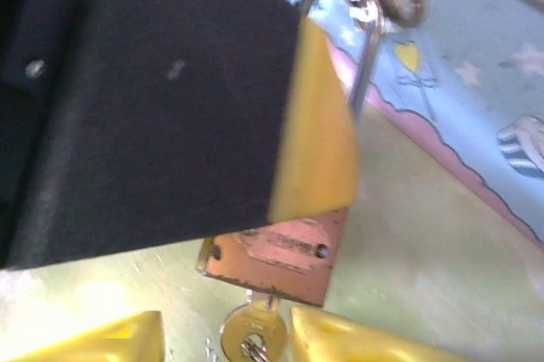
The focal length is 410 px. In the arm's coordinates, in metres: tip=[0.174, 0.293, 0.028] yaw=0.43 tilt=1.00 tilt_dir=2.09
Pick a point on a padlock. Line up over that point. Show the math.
Padlock: at (282, 251)
Where the gripper would land: (226, 328)
Error right in the image ≈ 0.015 m
Error up in the image ≈ 0.013 m
Image right, in the arm's axes = (cos(yaw), sin(yaw)) = (cos(0.43), sin(0.43)) = (0.909, 0.417)
Image up, in the arm's axes = (-sin(yaw), cos(yaw)) = (-0.417, 0.909)
Move = error right × image right + error up × image up = 0.015 × (0.909, 0.417) + 0.013 × (-0.417, 0.909) = (0.008, 0.018) m
New position = tip + move = (0.174, 0.293) + (0.008, 0.018) = (0.182, 0.311) m
Distance to move = √(0.008² + 0.018²) = 0.01970 m
Lined up already (within 0.02 m)? 0.01970 < 0.02, so yes
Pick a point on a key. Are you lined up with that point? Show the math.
Key: at (252, 335)
Where the gripper would land: (226, 328)
Error right in the image ≈ 0.005 m
Error up in the image ≈ 0.000 m
Image right, in the arm's axes = (cos(yaw), sin(yaw)) = (cos(0.43), sin(0.43)) = (0.909, 0.417)
Image up, in the arm's axes = (-sin(yaw), cos(yaw)) = (-0.417, 0.909)
Move = error right × image right + error up × image up = 0.005 × (0.909, 0.417) + 0.000 × (-0.417, 0.909) = (0.005, 0.002) m
New position = tip + move = (0.174, 0.293) + (0.005, 0.002) = (0.179, 0.295) m
Distance to move = √(0.005² + 0.002²) = 0.005 m
Lined up (within 0.02 m)? 0.005 < 0.02, so yes
